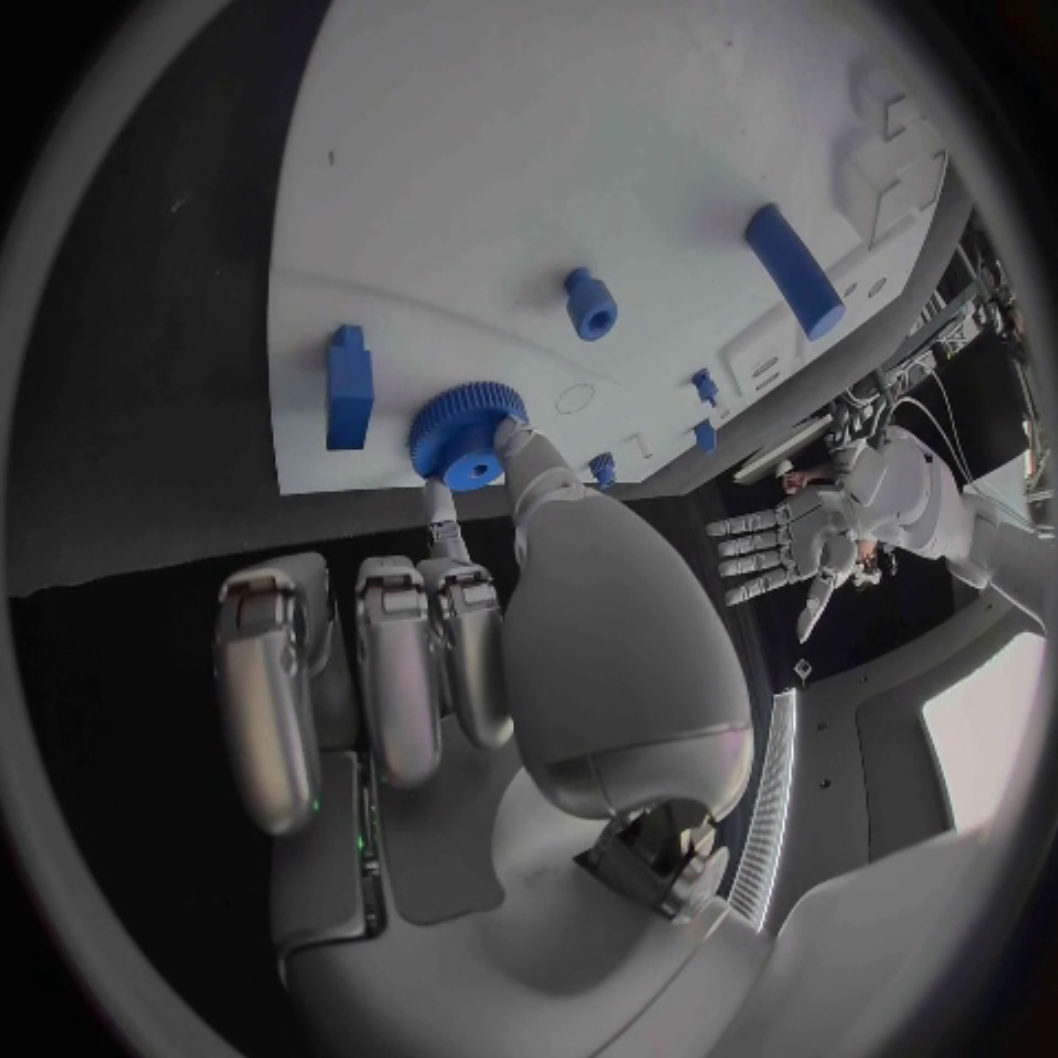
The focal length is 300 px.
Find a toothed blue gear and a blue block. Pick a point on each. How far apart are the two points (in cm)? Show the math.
Toothed blue gear: at (452, 435), depth ≈ 12.9 cm
Blue block: at (351, 384), depth ≈ 7.1 cm
Difference across the image ≈ 1.7 cm
Depth difference = 12.9 − 7.1 = 5.8 cm
Total distance = √(difference across the image² + depth difference²) = √(1.7² + 5.8²) = 6.0 cm
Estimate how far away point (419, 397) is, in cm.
11.6
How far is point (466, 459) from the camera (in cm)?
13.2
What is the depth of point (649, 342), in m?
0.118
